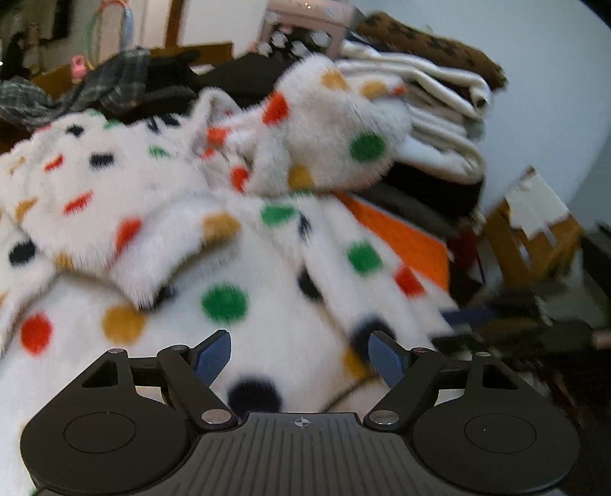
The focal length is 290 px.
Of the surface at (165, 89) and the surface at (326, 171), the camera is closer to the surface at (326, 171).
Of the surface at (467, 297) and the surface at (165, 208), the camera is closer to the surface at (165, 208).
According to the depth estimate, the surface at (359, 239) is 29.1 cm from the camera.
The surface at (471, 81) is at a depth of 26.8 cm.
